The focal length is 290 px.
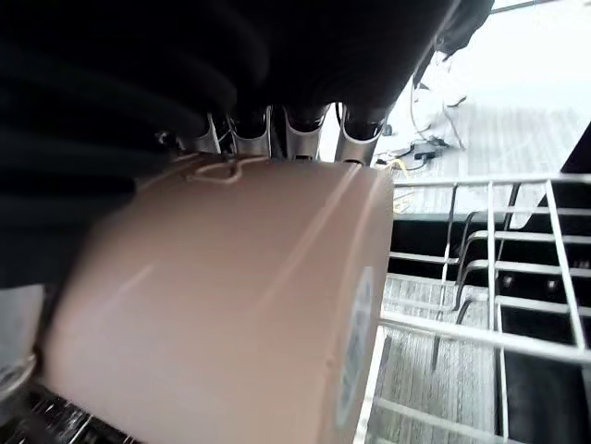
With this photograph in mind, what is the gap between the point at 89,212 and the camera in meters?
0.06

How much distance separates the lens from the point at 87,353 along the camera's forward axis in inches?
2.33

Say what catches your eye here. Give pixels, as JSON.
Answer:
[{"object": "tan cup", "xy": [223, 306]}]

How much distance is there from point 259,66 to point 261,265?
0.04m

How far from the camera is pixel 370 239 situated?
0.244 feet

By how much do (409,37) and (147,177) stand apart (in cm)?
6.8

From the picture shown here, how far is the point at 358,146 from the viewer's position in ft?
0.36

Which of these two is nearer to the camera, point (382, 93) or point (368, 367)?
point (382, 93)

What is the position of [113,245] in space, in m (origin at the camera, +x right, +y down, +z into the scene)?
(-0.043, 0.006, 0.067)

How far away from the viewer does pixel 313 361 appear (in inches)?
1.99

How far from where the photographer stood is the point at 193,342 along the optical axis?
5.4 centimetres

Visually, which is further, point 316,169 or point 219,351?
point 316,169

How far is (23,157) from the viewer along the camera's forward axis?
4.8 cm

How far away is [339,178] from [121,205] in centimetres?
5.2

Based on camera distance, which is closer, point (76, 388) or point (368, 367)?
point (76, 388)

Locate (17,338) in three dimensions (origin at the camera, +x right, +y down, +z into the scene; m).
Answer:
(-0.058, 0.024, 0.057)

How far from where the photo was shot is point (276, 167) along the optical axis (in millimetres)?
78
